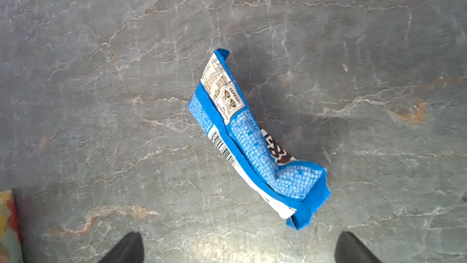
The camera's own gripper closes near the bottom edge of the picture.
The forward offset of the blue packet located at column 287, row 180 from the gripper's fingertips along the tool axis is 50 mm.
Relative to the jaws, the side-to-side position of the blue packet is 29 mm to the right.
